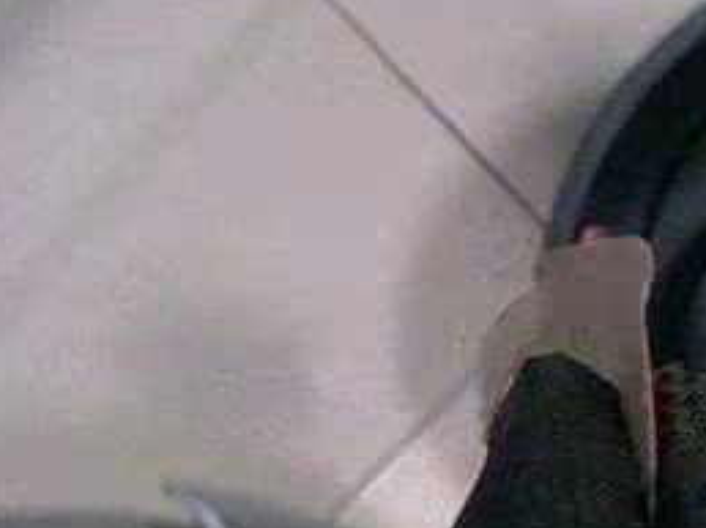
Question: Checking: how far is the spot at pixel x=641, y=480 from the spot at pixel x=409, y=176, in cm?
Answer: 63.2

Question: Estimate depth: the spot at pixel x=647, y=64. Answer in cm.
Answer: 36.8

Question: How far does the camera sit from the spot at pixel x=285, y=469, in cm?
Answer: 69.6

Question: Does the gap between the lens and the spot at pixel x=682, y=471 exceed 8.6 cm?
Answer: No.

